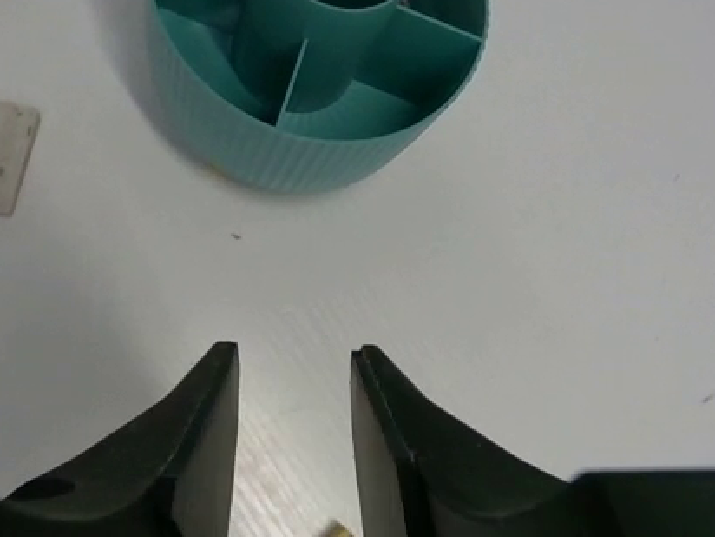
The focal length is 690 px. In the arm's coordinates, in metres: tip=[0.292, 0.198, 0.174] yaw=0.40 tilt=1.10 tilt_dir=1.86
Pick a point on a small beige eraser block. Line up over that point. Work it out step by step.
Small beige eraser block: at (13, 122)
Going straight down, the gripper lands at: (217, 395)
Gap right in the picture ≈ -0.102 m
Gap up in the picture ≈ 0.129 m
Picture right, in the arm's axes = (cos(yaw), sin(yaw)) = (cos(0.40), sin(0.40)) = (0.921, 0.389)
Picture up, in the arm's axes = (-sin(yaw), cos(yaw)) = (-0.389, 0.921)
Move = gap right × picture right + gap up × picture up = -0.102 × (0.921, 0.389) + 0.129 × (-0.389, 0.921) = (-0.144, 0.079) m
Goal = tip + move = (0.292, 0.198) + (-0.144, 0.079) = (0.148, 0.277) m
Length of the move = √((-0.144)² + 0.079²) = 0.164 m
Lined up already (within 0.02 m)? 0.164 ≥ 0.02, so no
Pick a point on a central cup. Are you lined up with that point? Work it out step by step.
Central cup: at (302, 0)
Going straight down, the gripper lands at: (217, 395)
Gap right in the picture ≈ 0.019 m
Gap up in the picture ≈ 0.141 m
Picture right, in the arm's axes = (cos(yaw), sin(yaw)) = (cos(0.40), sin(0.40)) = (0.921, 0.389)
Picture up, in the arm's axes = (-sin(yaw), cos(yaw)) = (-0.389, 0.921)
Move = gap right × picture right + gap up × picture up = 0.019 × (0.921, 0.389) + 0.141 × (-0.389, 0.921) = (-0.037, 0.137) m
Goal = tip + move = (0.292, 0.198) + (-0.037, 0.137) = (0.255, 0.335) m
Length of the move = √((-0.037)² + 0.137²) = 0.142 m
Lined up (within 0.02 m)? 0.142 ≥ 0.02, so no
